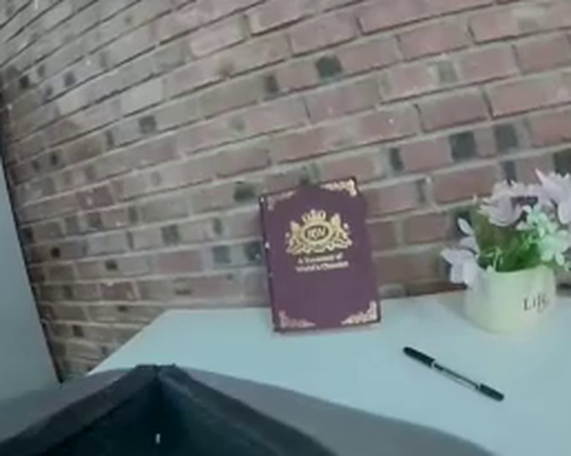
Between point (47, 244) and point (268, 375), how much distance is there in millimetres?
683

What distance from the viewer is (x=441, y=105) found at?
538 mm

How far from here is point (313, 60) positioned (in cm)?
54.8

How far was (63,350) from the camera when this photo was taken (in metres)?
0.797

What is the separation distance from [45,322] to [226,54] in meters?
0.881

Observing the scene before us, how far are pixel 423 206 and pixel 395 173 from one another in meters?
0.072

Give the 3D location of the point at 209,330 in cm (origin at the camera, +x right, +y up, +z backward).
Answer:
(-12.8, -18.6, -58.0)

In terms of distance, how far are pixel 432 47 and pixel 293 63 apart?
0.758 feet

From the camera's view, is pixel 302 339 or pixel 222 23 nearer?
pixel 302 339

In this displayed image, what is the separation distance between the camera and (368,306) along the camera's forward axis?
501 mm

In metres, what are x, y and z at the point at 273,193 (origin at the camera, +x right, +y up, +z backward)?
(-0.019, 0.056, -0.561)

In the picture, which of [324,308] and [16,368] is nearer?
[324,308]

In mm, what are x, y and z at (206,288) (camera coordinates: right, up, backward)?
(-155, -127, -672)

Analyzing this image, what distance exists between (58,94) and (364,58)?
0.671 meters

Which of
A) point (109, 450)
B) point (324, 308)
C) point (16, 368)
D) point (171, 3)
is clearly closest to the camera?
point (109, 450)

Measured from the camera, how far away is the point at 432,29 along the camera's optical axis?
511mm

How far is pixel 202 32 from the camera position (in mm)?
557

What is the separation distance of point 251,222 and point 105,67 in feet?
1.516

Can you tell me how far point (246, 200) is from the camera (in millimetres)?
619

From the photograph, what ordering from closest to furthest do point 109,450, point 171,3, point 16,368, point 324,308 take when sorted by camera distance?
1. point 109,450
2. point 324,308
3. point 171,3
4. point 16,368

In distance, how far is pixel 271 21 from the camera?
53.9 centimetres

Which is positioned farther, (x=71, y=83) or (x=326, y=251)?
(x=71, y=83)

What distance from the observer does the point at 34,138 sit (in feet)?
2.173
